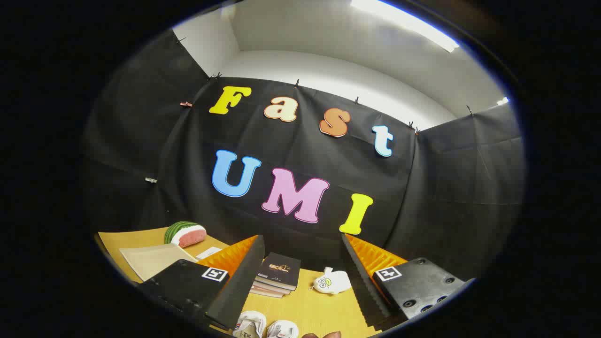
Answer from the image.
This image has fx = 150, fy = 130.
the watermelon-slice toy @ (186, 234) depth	54.5 centimetres
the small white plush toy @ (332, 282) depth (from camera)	51.6 centimetres
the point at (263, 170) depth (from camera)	95.7 centimetres
